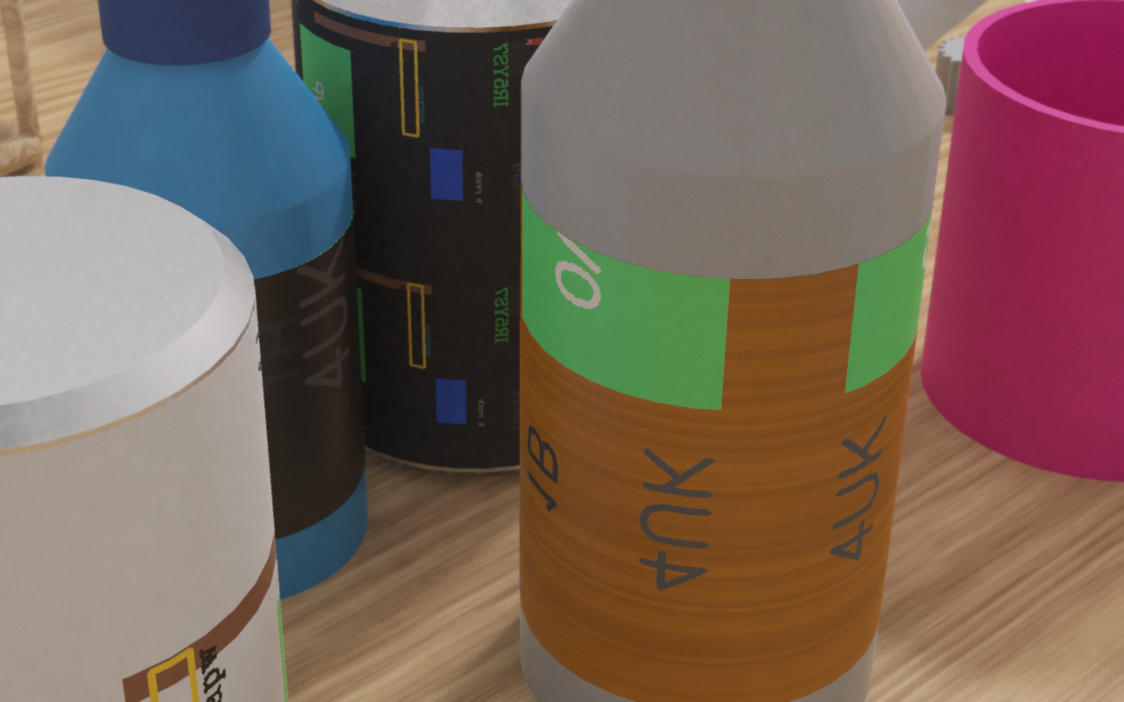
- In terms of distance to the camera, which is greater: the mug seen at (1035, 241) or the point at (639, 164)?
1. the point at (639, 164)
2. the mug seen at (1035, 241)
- 2
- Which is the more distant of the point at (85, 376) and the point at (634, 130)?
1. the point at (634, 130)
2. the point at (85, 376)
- 1
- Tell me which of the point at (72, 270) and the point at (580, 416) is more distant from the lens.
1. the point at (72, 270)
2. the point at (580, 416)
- 2
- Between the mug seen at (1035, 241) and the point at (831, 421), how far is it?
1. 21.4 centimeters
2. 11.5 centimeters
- 2
